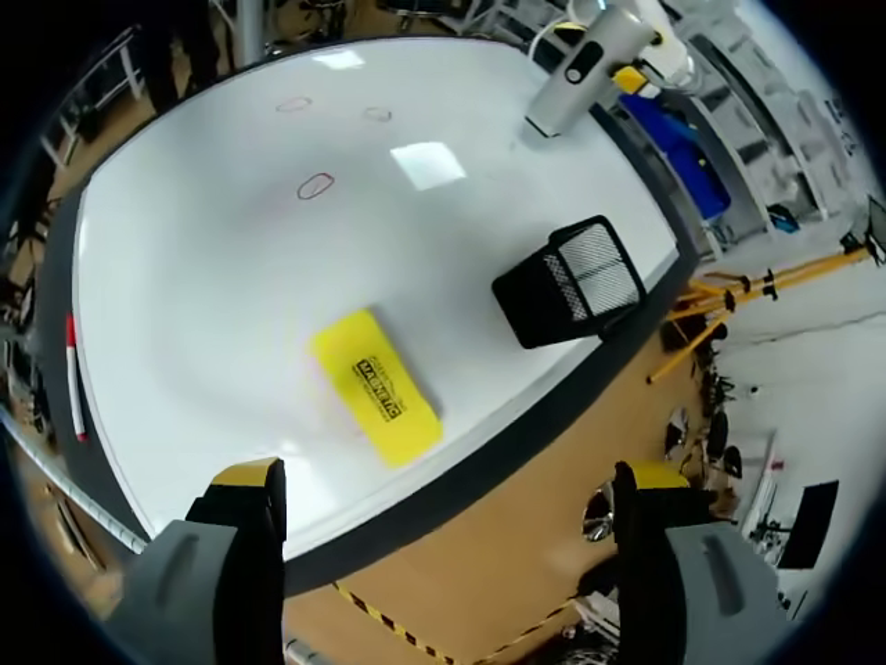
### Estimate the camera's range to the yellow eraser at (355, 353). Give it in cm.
19.3 cm

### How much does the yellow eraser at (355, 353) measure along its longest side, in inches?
4.3 in

